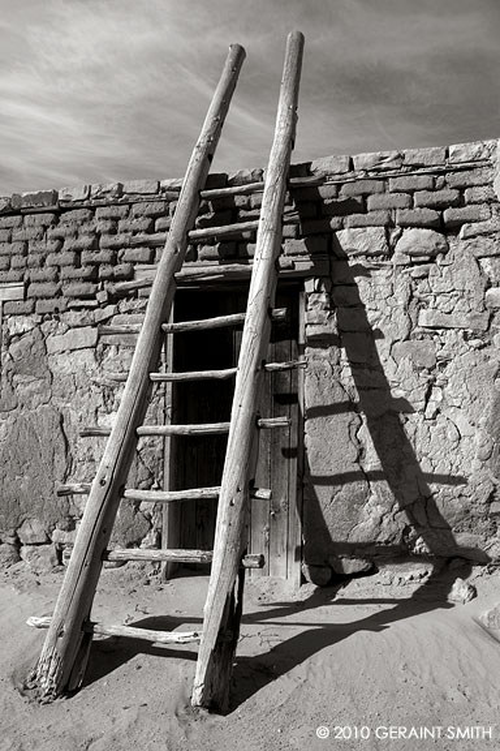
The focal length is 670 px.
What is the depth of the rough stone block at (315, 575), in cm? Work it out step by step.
Edge pixels: (302, 573), (332, 573)
True size ≈ 16.0 cm
Size in pixels = 332 − 302 = 30 px
Distance = focal length × true size ÷ size in pixels = 670 × 16.0 ÷ 30 = 357.3 cm
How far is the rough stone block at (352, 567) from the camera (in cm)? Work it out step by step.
Edge pixels: (329, 563), (374, 568)
True size ≈ 23.6 cm
Size in pixels = √((374 − 329)² + (568 − 563)²) = 45 px
Distance = focal length × true size ÷ size in pixels = 670 × 23.6 ÷ 45 = 351.4 cm
